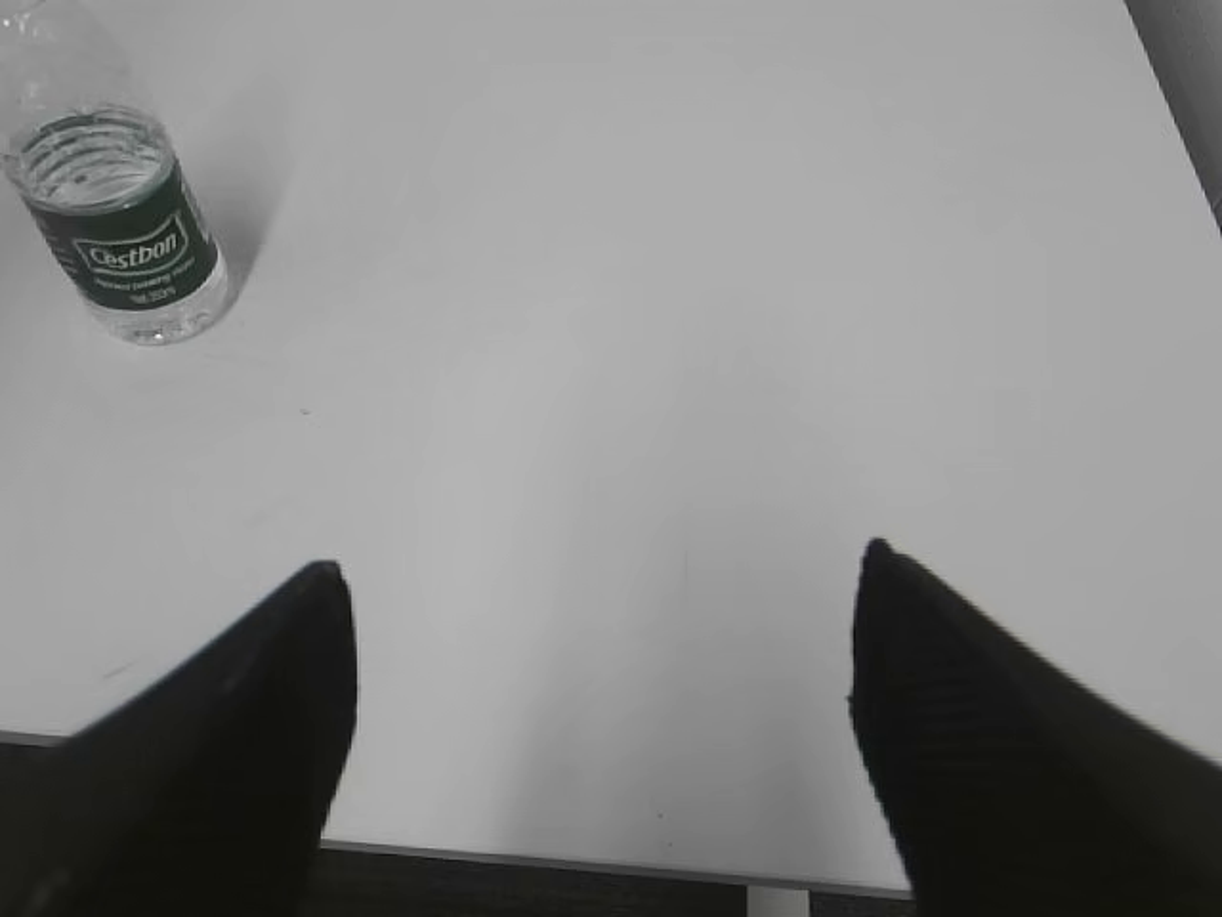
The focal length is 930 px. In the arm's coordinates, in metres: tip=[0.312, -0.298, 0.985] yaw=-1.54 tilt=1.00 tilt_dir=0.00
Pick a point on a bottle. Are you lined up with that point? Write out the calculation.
Bottle: at (125, 230)
Where the gripper would land if lowered straight down: (574, 867)
Error right in the image ≈ -0.171 m
Error up in the image ≈ 0.217 m
Image right, in the arm's axes = (cos(yaw), sin(yaw)) = (cos(-1.54), sin(-1.54)) = (0.031, -1.000)
Image up, in the arm's axes = (-sin(yaw), cos(yaw)) = (1.000, 0.031)
Move = error right × image right + error up × image up = -0.171 × (0.031, -1.000) + 0.217 × (1.000, 0.031) = (0.212, 0.178) m
New position = tip + move = (0.312, -0.298) + (0.212, 0.178) = (0.524, -0.120) m
Length of the move = √(0.212² + 0.178²) = 0.277 m
Lined up (within 0.02 m)? 0.277 ≥ 0.02, so no
